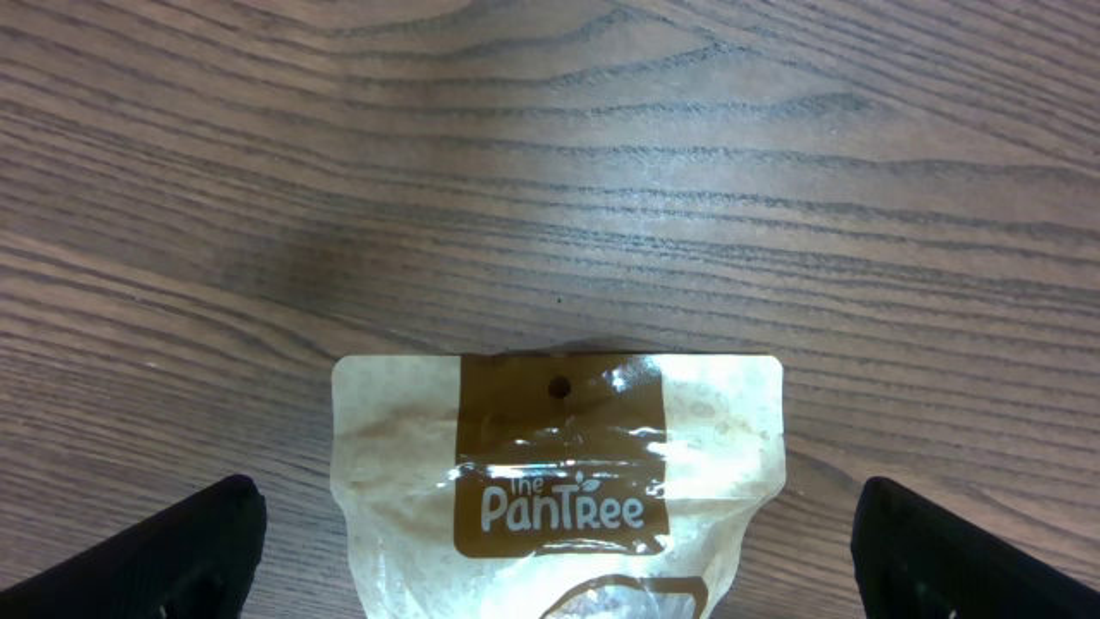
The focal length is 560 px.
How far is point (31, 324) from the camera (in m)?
0.183
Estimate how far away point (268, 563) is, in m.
0.205
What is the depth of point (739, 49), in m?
0.178
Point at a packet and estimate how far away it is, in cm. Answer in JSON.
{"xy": [556, 480], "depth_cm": 18.5}
